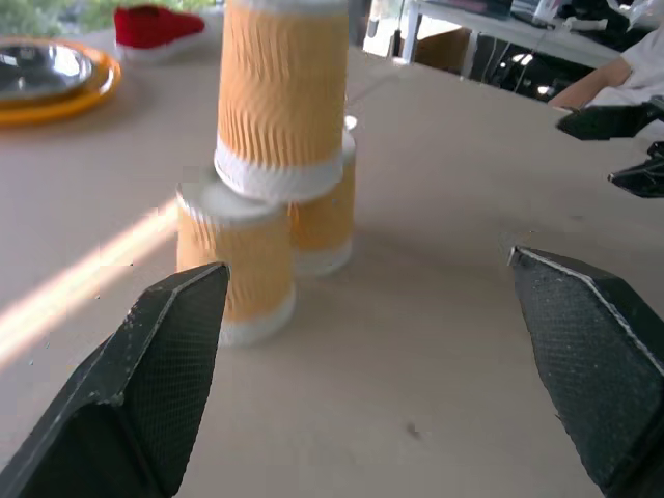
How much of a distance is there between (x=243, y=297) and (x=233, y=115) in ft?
0.294

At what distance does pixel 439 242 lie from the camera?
306mm

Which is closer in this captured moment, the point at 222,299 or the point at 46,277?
the point at 222,299

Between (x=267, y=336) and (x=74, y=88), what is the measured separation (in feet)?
1.075

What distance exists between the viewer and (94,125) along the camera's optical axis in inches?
14.26

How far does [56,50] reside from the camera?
422mm

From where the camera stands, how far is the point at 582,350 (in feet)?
0.238

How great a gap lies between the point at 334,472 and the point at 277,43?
0.182 meters

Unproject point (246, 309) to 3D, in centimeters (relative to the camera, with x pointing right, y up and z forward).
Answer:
(-4.5, -3.1, 21.6)

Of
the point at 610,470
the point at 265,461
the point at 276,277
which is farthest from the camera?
the point at 276,277

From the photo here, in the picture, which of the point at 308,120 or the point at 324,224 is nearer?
the point at 308,120

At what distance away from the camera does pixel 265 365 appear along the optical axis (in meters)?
0.209

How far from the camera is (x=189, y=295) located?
7.7 cm

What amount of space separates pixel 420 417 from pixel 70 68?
0.450m

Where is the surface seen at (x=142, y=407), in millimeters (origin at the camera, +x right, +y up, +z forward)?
(-29, -24, 61)

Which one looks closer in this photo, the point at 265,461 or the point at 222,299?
the point at 222,299

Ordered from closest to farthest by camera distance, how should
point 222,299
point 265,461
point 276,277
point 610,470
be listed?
point 610,470 → point 222,299 → point 265,461 → point 276,277

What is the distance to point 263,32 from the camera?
0.528 ft

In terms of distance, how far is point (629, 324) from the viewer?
64 mm

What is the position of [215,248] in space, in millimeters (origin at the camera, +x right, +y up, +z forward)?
(-56, 1, 195)

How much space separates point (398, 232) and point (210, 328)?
23.6 centimetres

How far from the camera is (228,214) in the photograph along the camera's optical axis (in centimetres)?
18.8

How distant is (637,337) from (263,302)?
0.585ft
